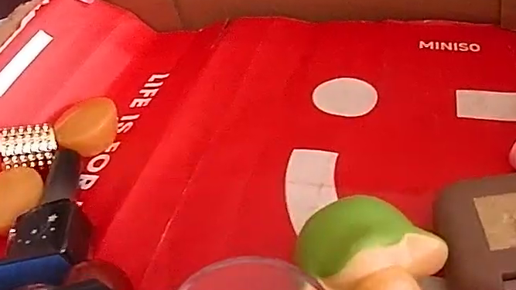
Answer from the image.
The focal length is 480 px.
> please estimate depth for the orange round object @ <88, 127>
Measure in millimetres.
232
